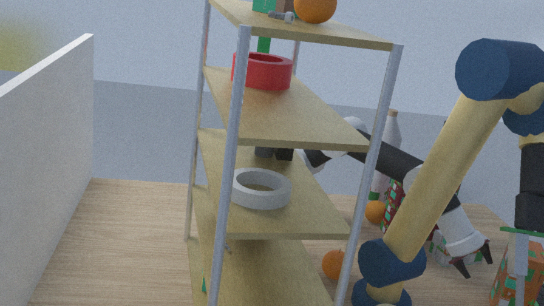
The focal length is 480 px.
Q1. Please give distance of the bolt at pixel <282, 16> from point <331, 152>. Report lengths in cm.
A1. I get 55.2 centimeters.

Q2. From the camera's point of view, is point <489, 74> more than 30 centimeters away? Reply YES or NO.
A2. YES.

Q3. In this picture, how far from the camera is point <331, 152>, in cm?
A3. That's 115.4 centimeters.

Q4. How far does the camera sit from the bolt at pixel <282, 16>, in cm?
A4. 65.0 centimeters or so.

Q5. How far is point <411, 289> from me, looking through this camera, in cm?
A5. Point <411, 289> sits about 109.5 centimeters away.

